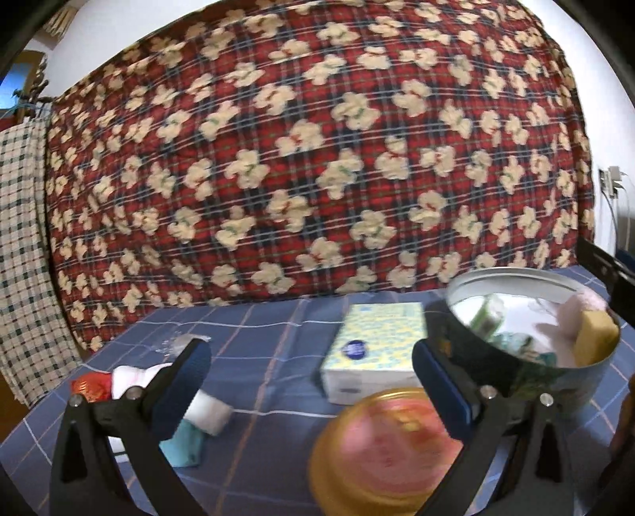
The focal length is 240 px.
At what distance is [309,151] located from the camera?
14.24 inches

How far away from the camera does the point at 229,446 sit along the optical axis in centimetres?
16.6

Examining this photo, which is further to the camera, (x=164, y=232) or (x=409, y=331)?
(x=164, y=232)

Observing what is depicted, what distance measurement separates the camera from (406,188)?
377 millimetres

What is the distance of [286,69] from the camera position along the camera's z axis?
0.331 metres

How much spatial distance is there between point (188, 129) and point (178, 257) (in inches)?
10.17

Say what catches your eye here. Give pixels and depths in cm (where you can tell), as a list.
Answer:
- tissue box (376, 348): 20.6 cm
- teal cloth (187, 448): 14.7 cm
- blue checked tablecloth (258, 330): 37.7 cm
- gold-rimmed pink lid (381, 448): 10.9 cm
- white roll (208, 412): 17.7 cm
- yellow sponge (595, 334)

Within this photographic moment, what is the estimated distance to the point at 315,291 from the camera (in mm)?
457

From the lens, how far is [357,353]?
20.6 centimetres

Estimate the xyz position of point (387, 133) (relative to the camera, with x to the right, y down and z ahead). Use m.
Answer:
(0.129, -0.230, 0.344)

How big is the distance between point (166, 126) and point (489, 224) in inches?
26.99

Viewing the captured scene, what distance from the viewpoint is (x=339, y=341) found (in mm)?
231

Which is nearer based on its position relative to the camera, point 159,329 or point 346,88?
point 346,88

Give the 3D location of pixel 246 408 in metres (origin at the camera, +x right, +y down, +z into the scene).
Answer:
(-0.066, 0.140, 0.214)

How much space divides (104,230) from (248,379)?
58.3 cm

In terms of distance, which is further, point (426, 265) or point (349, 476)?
point (426, 265)

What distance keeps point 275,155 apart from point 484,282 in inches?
15.94

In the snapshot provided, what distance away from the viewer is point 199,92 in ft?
1.149
